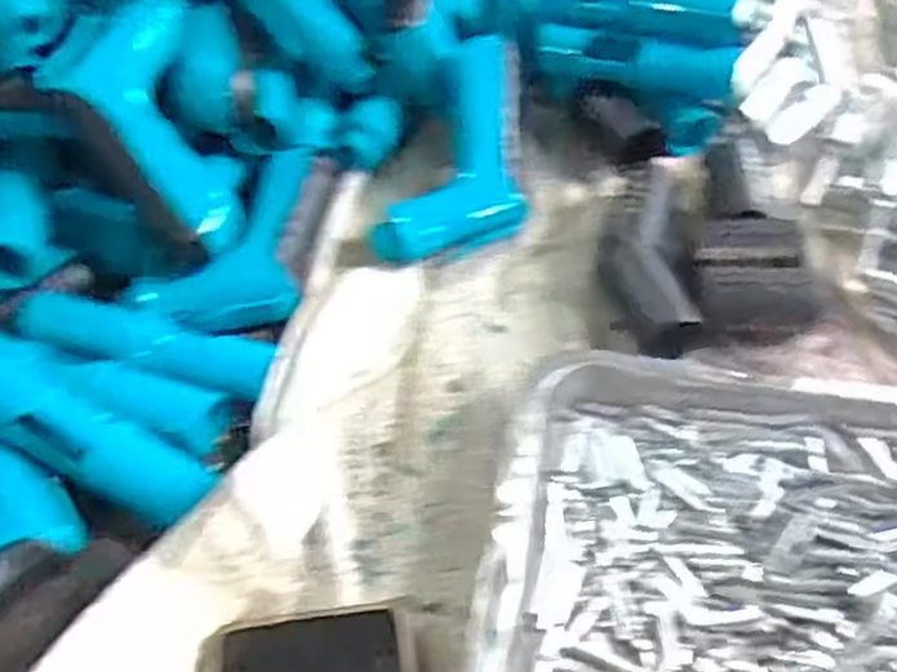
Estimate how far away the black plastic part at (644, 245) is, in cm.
46.9
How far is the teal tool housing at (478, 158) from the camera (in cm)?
49.6
